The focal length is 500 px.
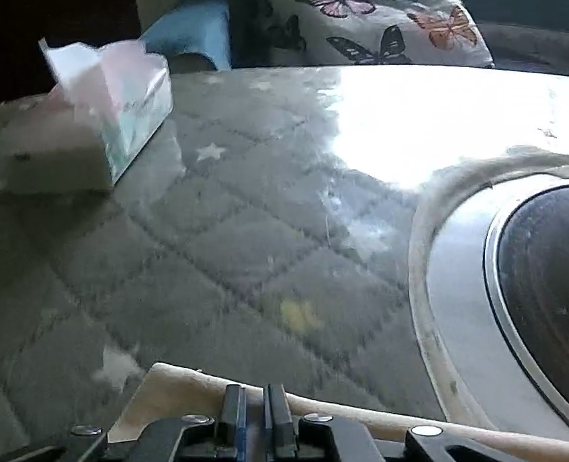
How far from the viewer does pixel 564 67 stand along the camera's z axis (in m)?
1.592

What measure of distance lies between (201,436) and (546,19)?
197.8 cm

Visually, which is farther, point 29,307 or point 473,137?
point 473,137

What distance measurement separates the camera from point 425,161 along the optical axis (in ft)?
1.026

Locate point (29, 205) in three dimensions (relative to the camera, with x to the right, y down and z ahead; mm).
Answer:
(-164, -20, 294)

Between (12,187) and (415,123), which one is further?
(415,123)

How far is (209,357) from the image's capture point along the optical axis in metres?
0.191

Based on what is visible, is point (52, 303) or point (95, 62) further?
point (95, 62)

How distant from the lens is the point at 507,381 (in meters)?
0.177

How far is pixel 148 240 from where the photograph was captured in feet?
0.839

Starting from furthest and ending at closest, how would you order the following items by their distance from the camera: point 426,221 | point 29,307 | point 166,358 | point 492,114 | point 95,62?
1. point 492,114
2. point 95,62
3. point 426,221
4. point 29,307
5. point 166,358

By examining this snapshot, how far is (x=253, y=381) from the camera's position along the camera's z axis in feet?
0.594

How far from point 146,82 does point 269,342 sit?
22.1 centimetres

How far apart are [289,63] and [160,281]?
1248mm

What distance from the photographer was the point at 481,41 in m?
1.405

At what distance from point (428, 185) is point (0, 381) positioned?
0.250 m

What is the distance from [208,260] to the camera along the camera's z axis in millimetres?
240

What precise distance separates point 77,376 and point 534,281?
0.699ft

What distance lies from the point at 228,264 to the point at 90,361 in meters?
0.080

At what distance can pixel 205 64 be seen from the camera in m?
1.070

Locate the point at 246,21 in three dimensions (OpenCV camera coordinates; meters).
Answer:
(-0.114, -0.688, 1.536)

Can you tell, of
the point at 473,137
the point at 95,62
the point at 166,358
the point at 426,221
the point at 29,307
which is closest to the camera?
the point at 166,358

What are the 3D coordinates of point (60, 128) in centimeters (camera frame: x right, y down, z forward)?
(-13.2, -6.4, 27.4)
